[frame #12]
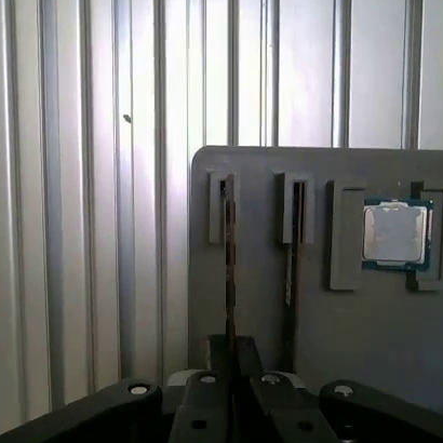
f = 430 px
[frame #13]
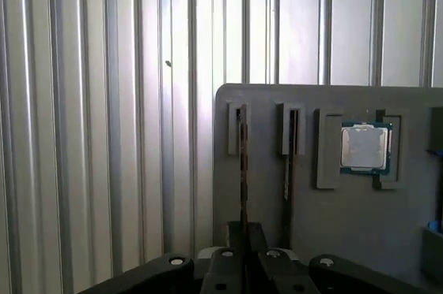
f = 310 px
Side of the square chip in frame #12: right.
